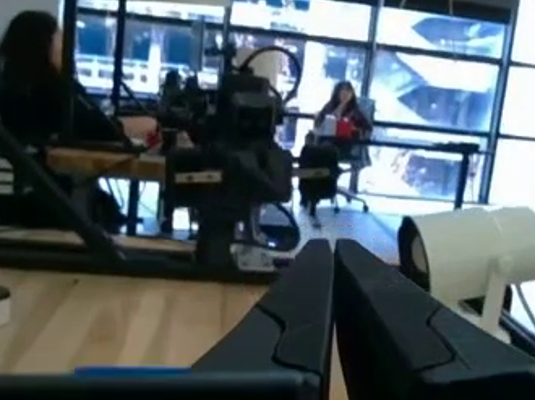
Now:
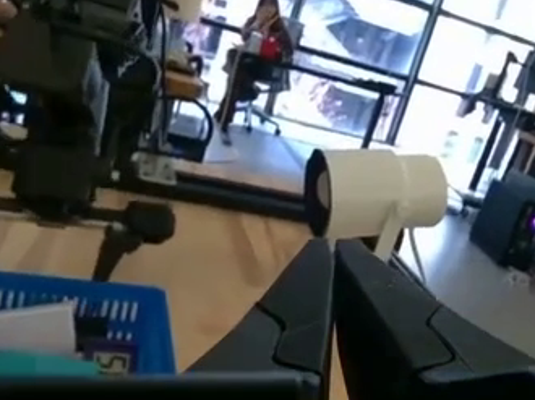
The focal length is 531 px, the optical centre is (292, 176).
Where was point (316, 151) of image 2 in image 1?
[406, 218]
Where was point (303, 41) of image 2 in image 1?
[377, 116]
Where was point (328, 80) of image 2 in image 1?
[408, 149]
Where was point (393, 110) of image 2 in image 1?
[480, 169]
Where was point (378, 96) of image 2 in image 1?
[462, 157]
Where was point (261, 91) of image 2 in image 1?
[343, 171]
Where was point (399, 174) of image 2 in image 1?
[493, 228]
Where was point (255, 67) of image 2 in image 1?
[333, 148]
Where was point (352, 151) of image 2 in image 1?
[442, 213]
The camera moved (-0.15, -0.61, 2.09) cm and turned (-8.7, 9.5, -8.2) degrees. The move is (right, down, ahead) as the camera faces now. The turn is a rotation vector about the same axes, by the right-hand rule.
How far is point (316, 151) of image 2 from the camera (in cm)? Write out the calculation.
Same point in image 1: (406, 218)
Lens distortion: small
With the camera's turn undone = (406, 218) rotated by (8.7, -9.5, 8.2) degrees = (315, 147)
Disparity in y = 147 - 151 = -4 px, too small to triangulate
Estimated depth ~ 62.9 cm
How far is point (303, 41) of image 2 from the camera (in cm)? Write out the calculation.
Same point in image 1: (377, 116)
Lens distortion: small
With the camera's turn undone = (377, 116) rotated by (8.7, -9.5, 8.2) degrees = (303, 41)
Disparity in x = 303 - 303 = 0 px, too small to triangulate
Estimated depth ~ 409.0 cm
